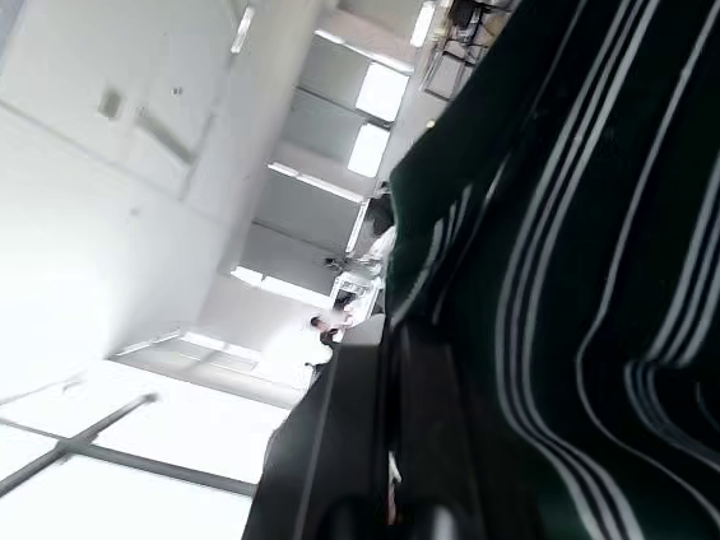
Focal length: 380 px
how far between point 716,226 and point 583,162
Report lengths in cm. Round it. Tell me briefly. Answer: About 4cm apart.
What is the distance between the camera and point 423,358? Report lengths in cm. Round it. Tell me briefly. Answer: Maybe 7cm.
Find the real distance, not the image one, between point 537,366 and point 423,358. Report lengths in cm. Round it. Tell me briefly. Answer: Straight line: 5cm.
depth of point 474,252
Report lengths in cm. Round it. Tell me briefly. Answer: About 11cm.
